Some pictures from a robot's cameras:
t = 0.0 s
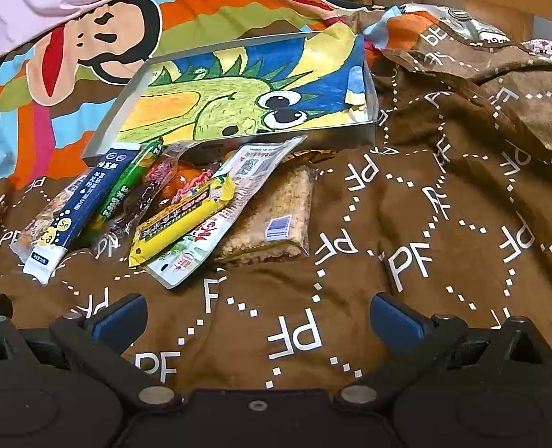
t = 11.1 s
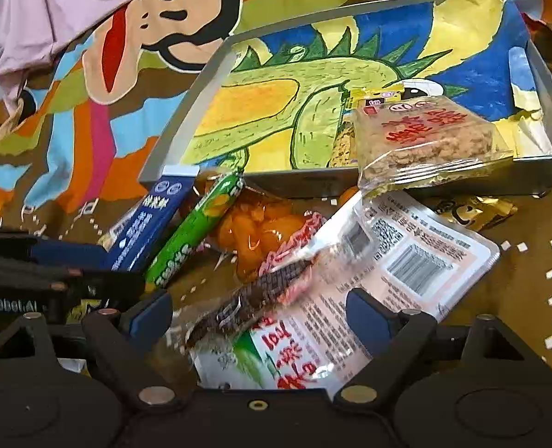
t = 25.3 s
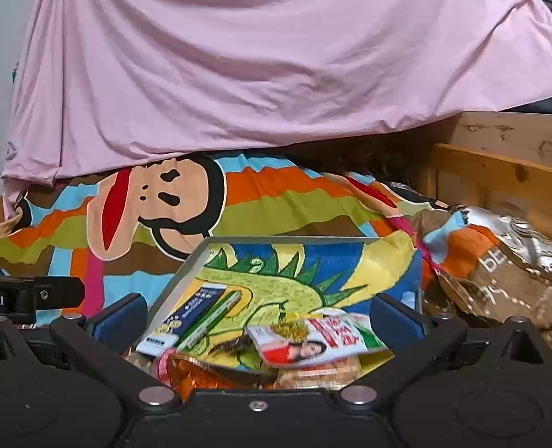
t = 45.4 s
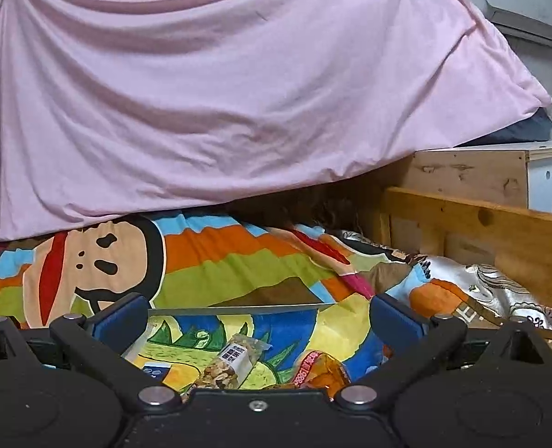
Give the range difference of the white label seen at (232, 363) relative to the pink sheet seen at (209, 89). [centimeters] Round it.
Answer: -26 cm
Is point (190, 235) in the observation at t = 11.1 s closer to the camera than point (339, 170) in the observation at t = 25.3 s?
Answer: Yes
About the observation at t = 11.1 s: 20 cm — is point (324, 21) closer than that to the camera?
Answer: No
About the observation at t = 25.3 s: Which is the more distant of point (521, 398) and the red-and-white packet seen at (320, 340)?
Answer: The red-and-white packet seen at (320, 340)
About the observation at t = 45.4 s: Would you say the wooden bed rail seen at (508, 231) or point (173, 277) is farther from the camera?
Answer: Point (173, 277)
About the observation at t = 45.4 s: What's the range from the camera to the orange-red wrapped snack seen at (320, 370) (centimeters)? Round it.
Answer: 37 cm
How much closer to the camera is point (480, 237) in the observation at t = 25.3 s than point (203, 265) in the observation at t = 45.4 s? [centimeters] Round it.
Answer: 19 cm
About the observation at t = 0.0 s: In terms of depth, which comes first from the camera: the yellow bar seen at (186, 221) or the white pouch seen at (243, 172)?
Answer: The yellow bar
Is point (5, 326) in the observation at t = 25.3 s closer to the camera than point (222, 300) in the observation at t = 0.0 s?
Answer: Yes
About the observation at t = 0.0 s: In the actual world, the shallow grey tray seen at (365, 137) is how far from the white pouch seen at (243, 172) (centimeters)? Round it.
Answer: 12 cm
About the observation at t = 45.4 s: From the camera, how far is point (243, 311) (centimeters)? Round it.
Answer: 50 cm
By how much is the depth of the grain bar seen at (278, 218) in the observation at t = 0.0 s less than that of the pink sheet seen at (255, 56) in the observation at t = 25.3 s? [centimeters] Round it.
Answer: 44 cm
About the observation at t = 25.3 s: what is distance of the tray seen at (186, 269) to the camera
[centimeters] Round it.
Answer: 55 cm
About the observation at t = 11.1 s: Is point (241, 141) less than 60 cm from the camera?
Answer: Yes
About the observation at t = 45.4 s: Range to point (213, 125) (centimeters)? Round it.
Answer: 65 cm
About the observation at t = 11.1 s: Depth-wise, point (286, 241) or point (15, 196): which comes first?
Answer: Point (286, 241)
